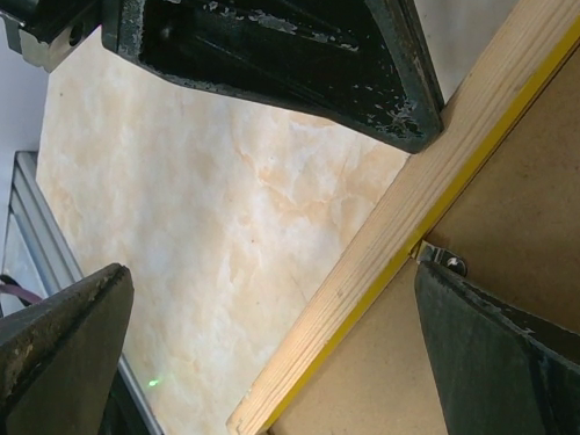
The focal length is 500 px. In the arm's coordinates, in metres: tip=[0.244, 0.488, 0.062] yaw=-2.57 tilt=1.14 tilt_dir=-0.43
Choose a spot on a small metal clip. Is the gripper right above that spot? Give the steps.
Small metal clip: at (446, 261)
Where the gripper would land: (337, 266)
Error right in the picture ≈ 0.036 m
Error up in the picture ≈ 0.004 m
Picture right, in the arm's axes = (cos(yaw), sin(yaw)) = (cos(-2.57), sin(-2.57)) = (-0.841, -0.541)
Picture up, in the arm's axes = (-sin(yaw), cos(yaw)) = (0.541, -0.841)
Move = error right * picture right + error up * picture up = 0.036 * (-0.841, -0.541) + 0.004 * (0.541, -0.841) = (-0.028, -0.023) m
Target = tip + move = (0.244, 0.488) + (-0.028, -0.023) = (0.216, 0.465) m
Length of the move = sqrt((-0.028)^2 + (-0.023)^2) = 0.036 m
Lined up (within 0.02 m)? 0.036 >= 0.02, so no
